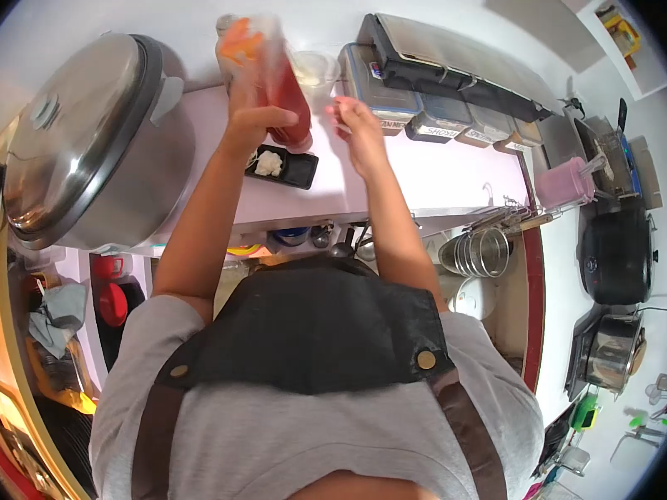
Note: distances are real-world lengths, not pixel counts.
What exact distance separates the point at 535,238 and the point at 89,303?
1.197 metres

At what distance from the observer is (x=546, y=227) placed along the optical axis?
521 mm

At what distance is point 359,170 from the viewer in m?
0.360

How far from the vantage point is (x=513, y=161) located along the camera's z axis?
566mm

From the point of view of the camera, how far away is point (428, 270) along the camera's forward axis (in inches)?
13.52

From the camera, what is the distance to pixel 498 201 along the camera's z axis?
21.15 inches

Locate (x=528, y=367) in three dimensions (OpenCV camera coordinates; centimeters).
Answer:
(60.5, 35.5, 55.0)

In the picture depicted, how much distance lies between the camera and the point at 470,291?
983mm

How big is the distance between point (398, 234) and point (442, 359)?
0.637 ft

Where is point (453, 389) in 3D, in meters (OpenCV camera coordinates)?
(0.094, 0.106, 0.159)

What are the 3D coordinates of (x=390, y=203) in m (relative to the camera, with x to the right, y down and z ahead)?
(0.078, -0.063, 0.338)

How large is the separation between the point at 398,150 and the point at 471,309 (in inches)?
30.80

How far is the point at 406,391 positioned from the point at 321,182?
1.299ft

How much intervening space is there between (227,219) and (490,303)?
1133mm

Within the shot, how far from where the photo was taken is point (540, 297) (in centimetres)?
53.8

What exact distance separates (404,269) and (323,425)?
9.68 inches

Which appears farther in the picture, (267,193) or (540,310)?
(540,310)

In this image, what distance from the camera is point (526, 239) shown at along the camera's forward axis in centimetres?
59.2

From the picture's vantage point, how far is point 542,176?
1.798 ft
